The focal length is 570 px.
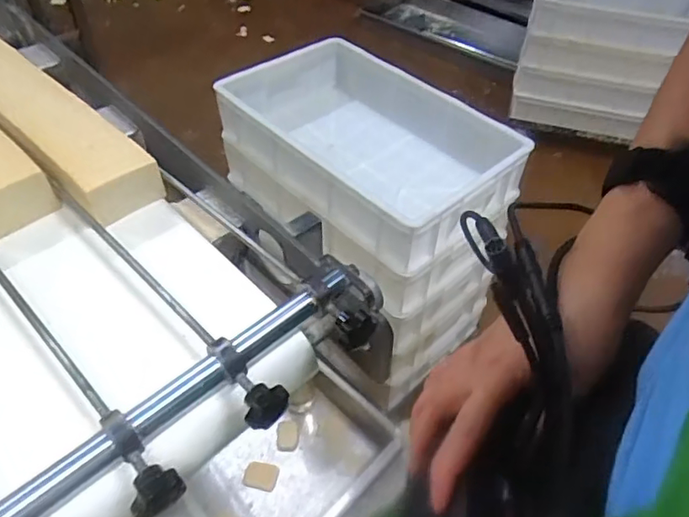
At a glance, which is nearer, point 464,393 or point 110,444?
point 464,393

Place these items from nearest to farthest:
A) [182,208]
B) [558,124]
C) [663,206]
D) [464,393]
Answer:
[663,206], [464,393], [182,208], [558,124]

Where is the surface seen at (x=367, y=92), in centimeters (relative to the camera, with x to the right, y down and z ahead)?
(6.3, -45.0, 150.8)

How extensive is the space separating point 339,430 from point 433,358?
0.960 feet

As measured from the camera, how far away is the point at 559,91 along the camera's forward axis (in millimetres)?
2335

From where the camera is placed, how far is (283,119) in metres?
1.475

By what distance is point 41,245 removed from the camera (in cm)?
61.7

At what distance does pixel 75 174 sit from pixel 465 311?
3.297 ft

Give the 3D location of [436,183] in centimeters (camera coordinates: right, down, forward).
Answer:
(21.1, -17.3, 128.1)

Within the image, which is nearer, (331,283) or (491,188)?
(331,283)

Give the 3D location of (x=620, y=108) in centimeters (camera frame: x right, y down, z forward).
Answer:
(118.6, -64.7, 233.4)

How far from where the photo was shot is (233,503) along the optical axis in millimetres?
1365

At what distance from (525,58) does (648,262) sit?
221.1 cm

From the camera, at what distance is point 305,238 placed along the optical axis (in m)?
0.594

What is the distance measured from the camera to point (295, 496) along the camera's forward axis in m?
1.389

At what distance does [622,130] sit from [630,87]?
195mm

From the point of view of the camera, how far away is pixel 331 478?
4.613 feet

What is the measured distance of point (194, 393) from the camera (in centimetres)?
46.0

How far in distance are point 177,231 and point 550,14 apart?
200.6cm

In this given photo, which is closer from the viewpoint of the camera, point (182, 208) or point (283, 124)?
point (182, 208)

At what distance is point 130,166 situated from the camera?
0.607m

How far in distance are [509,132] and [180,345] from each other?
0.963m

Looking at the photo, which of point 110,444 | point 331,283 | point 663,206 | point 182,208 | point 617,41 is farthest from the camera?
point 617,41
